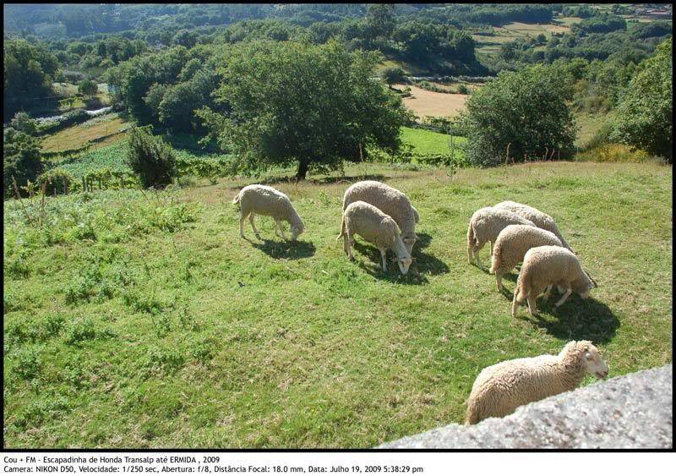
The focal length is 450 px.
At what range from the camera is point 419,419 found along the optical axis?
6910mm

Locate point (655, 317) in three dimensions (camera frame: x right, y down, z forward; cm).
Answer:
(672, 168, 963)

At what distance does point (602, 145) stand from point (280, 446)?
3445cm

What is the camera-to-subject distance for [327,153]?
1086 inches

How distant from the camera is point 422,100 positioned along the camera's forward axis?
7331 cm

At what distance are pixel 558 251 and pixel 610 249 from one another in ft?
13.8

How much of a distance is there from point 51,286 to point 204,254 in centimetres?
361

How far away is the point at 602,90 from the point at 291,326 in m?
57.0

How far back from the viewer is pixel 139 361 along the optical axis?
26.3 feet

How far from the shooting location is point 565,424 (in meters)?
2.35

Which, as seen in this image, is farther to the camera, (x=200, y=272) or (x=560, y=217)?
(x=560, y=217)

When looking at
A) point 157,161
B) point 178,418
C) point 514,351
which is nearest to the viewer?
point 178,418

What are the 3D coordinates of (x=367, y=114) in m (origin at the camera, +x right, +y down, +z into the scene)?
(1.91, -7.85, 28.92)

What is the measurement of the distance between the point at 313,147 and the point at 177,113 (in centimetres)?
5956

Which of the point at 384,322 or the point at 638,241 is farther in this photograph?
the point at 638,241

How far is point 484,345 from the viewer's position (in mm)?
8656

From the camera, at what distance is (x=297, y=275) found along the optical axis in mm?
11141

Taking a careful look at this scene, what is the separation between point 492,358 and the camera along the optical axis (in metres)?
8.34

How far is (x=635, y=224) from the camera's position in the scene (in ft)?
46.8

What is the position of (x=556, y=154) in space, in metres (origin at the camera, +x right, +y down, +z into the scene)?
(14.69, -5.62, 30.58)

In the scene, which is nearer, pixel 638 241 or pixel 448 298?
pixel 448 298

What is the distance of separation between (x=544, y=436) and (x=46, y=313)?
33.8ft

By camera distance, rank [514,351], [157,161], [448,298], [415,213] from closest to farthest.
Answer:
[514,351] → [448,298] → [415,213] → [157,161]
